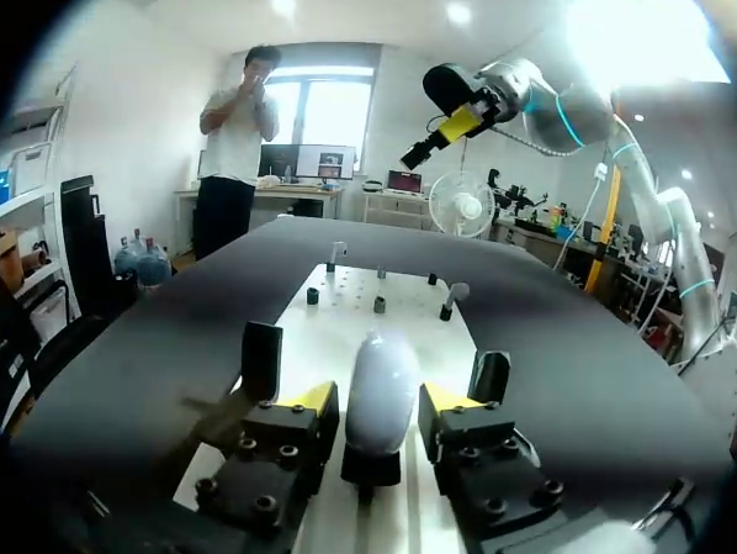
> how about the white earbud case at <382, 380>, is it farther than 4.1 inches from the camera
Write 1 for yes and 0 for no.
0
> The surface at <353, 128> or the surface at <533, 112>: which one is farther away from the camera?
The surface at <353, 128>
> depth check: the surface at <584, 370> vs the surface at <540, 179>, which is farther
The surface at <540, 179>
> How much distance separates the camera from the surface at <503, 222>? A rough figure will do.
Approx. 63 inches
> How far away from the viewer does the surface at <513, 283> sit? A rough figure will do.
Approx. 14 inches
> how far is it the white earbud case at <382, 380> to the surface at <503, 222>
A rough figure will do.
Approx. 72 inches
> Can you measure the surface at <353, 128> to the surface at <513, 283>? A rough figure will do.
Approx. 108 inches
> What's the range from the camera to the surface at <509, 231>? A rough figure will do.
Approx. 61 inches
